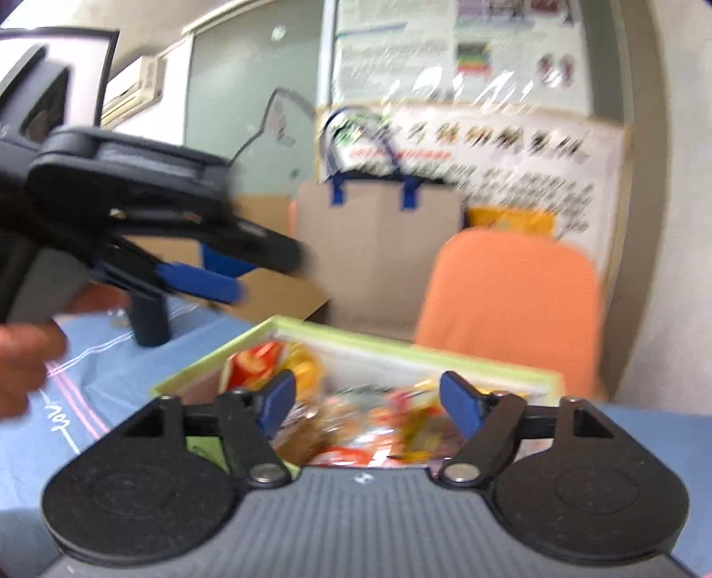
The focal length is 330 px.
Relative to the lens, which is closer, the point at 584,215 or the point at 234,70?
the point at 584,215

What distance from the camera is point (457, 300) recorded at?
2.063 ft

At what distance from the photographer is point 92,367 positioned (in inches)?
13.61

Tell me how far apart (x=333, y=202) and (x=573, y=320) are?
2.011 ft

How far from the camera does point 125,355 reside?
0.389m

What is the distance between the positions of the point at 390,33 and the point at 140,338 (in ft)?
3.505

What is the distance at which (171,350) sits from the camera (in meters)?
0.416

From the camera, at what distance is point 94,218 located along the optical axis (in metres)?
0.094

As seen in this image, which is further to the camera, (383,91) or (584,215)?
(383,91)

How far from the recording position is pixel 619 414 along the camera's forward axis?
0.979ft

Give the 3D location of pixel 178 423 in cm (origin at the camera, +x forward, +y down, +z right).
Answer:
(7.2, 3.3, -4.9)

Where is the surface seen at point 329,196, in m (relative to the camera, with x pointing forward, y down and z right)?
(0.803, -0.251, -0.095)

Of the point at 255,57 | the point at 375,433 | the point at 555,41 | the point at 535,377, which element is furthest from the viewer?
the point at 255,57

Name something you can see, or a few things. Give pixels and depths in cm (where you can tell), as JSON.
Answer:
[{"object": "dark cup", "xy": [149, 320], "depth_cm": 40.5}, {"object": "light green box", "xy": [400, 344]}, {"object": "orange chair", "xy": [511, 307], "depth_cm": 59.2}]

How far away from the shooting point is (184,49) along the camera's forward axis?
117.8 centimetres

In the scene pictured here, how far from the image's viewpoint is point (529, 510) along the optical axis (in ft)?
0.137

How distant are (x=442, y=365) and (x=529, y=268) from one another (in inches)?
16.06

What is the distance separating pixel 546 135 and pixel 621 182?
0.258m
